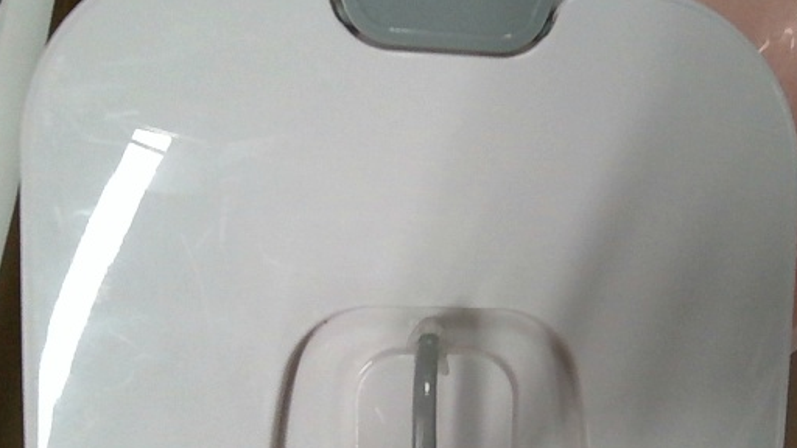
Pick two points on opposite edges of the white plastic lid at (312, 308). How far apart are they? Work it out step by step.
True span: about 22.4 cm
Endpoints: (22, 308), (789, 308)
Span in the image = 789 - 22 = 767 px
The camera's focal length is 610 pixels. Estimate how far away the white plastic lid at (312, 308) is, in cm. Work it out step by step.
Distance = focal length * true span / span in the image = 610 * 22.4 / 767 = 17.8 cm
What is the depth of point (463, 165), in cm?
17.5
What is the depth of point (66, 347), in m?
0.17
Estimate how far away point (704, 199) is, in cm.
18.0
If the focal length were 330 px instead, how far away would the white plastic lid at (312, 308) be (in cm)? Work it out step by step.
Distance = focal length * true span / span in the image = 330 * 22.4 / 767 = 9.6 cm
